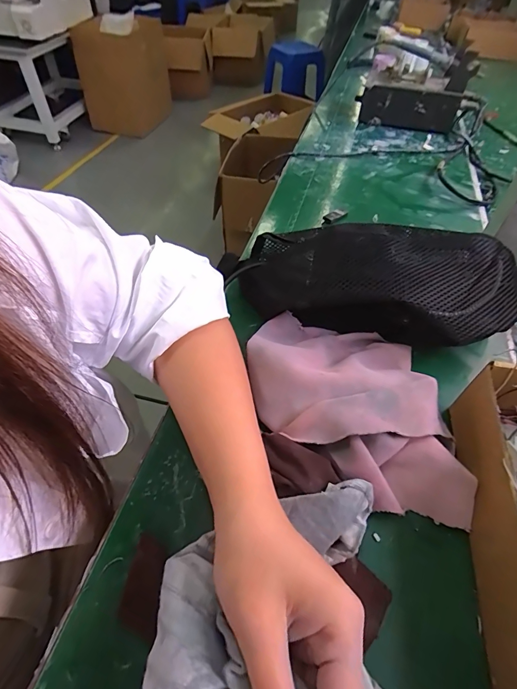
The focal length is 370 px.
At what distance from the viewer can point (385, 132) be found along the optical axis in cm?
72.2

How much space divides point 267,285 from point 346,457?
182 mm

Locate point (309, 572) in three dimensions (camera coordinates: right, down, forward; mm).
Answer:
(24, 110, 176)

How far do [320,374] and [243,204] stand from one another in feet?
3.976

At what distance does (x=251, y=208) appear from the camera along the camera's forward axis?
1368 mm

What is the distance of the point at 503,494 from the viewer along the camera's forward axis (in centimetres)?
22.1

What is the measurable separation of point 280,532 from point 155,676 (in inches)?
3.31

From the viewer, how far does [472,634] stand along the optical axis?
0.226 meters

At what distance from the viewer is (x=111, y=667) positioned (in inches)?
8.23

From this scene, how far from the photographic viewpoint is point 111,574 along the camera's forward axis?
0.777 feet

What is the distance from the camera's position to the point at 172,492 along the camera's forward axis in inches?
10.62

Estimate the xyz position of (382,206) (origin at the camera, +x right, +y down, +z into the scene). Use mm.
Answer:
(183, -203, 541)

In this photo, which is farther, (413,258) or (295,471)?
(413,258)

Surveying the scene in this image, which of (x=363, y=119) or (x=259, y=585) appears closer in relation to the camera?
(x=259, y=585)

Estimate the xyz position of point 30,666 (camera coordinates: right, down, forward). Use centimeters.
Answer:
(-19.4, 27.3, 30.8)

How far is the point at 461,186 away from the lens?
1.932 ft

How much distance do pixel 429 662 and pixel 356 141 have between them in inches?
29.70

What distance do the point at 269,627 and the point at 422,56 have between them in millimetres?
968

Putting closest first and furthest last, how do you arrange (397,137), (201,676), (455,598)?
(201,676)
(455,598)
(397,137)

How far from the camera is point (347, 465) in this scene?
10.16 inches

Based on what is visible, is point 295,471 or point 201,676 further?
point 295,471

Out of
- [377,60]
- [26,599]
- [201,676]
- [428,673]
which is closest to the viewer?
[201,676]

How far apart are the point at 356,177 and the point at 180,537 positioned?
57.2 cm
